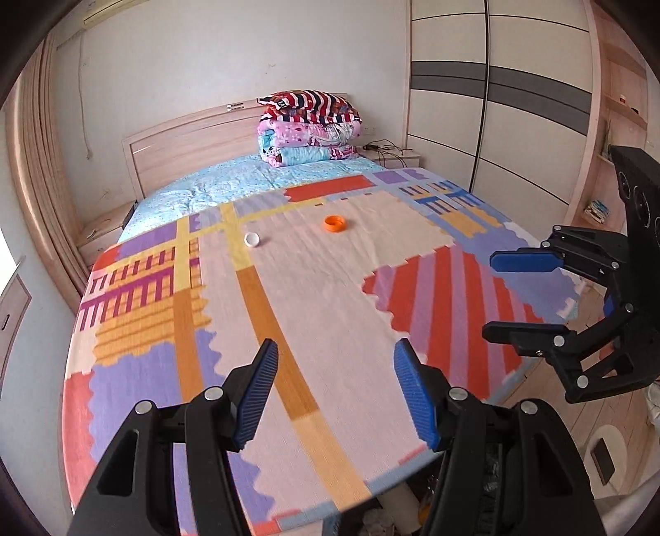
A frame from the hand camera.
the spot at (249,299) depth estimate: 26.7cm
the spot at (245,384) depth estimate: 8.1cm
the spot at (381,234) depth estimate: 35.8cm
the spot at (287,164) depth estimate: 144.9cm
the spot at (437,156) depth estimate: 192.2cm
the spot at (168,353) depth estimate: 21.0cm
